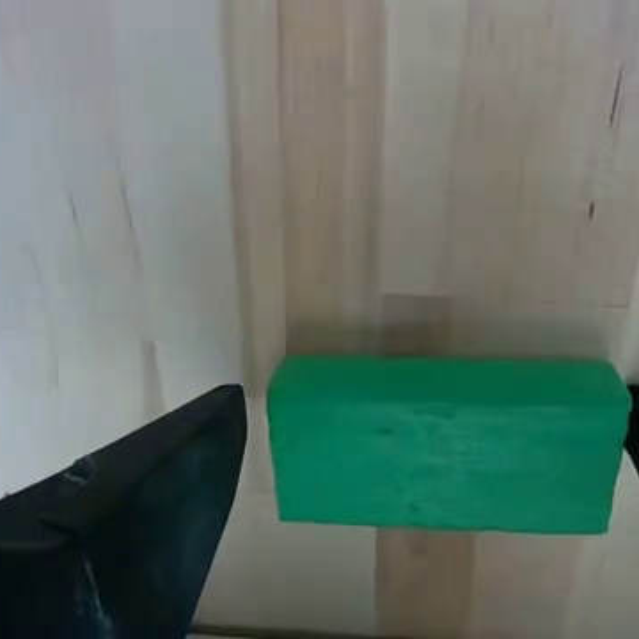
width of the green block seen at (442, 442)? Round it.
Probably around 3 cm.
